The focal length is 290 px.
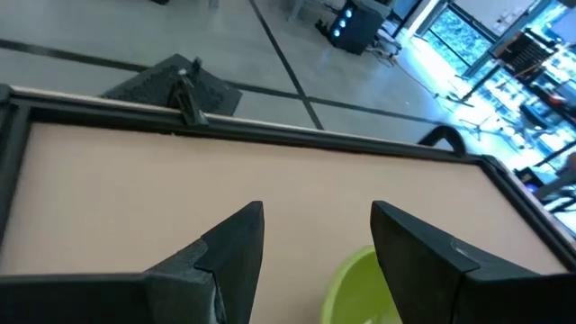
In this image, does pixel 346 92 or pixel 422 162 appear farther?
pixel 346 92

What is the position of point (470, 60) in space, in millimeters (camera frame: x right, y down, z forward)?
(1404, -807, 2257)

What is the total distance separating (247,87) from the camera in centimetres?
139.9

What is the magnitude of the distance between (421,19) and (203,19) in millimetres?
1678

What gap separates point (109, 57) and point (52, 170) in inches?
45.13

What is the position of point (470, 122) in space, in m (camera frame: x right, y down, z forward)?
(1.283, -0.294, 2.066)

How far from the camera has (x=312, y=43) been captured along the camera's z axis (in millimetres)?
1989

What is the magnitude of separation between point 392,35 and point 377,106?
0.757 m

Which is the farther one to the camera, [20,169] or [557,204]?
[557,204]

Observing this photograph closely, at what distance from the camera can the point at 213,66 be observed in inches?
55.30

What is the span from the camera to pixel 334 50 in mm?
2056

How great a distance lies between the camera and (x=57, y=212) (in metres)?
0.232

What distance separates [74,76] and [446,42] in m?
2.545

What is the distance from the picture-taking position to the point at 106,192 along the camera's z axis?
0.850 feet

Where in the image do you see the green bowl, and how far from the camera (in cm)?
(364, 288), 25.1 cm

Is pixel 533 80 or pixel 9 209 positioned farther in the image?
pixel 533 80

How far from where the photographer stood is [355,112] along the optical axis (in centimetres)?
162.8

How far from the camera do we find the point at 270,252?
28.9 centimetres
